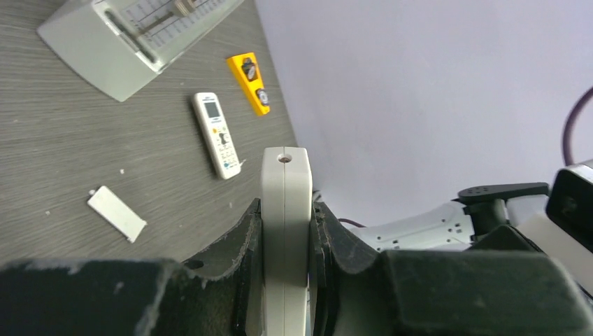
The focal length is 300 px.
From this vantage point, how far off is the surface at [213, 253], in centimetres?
8.5 centimetres
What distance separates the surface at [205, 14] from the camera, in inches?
10.7 inches
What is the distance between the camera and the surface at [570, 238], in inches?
7.0 inches
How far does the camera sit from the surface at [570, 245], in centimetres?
17.5 centimetres
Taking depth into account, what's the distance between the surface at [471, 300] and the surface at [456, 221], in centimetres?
51.6 centimetres
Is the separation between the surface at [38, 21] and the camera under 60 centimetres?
yes
